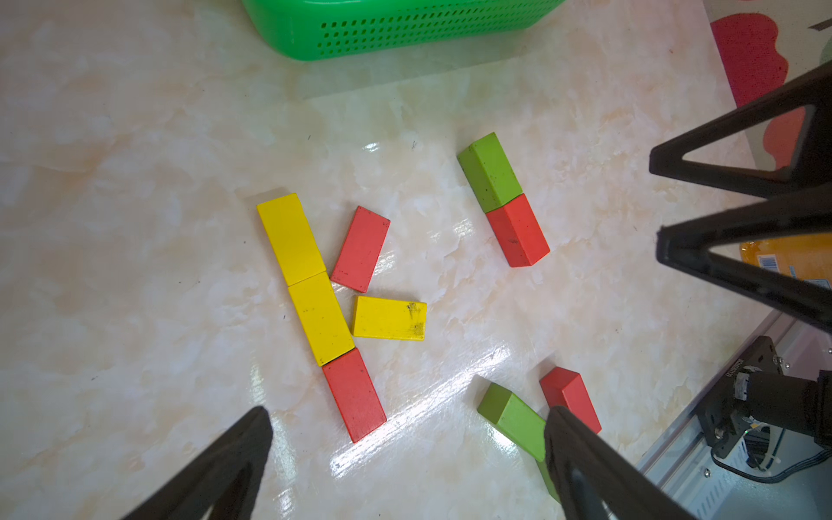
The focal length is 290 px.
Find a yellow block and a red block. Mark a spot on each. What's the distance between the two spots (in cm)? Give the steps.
Yellow block: at (281, 215), depth ≈ 21.5 cm
Red block: at (368, 228), depth ≈ 23.7 cm
Gap across the image ≈ 6.1 cm
Depth gap = 23.7 − 21.5 = 2.2 cm
Total distance = √(gap across the image² + depth gap²) = √(6.1² + 2.2²) = 6.5 cm
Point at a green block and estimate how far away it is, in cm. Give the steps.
Pixel: (483, 161)
Opposite edges: (474, 142), (504, 204)
Apparent size = √((504 − 474)² + (204 − 142)²) = 69 px
Real size ≈ 6.0 cm
Distance from the camera = focal length × real size ÷ apparent size = 290 × 6.0 ÷ 69 = 25.2 cm
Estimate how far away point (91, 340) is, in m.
0.18
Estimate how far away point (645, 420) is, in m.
0.35
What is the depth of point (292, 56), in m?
0.23
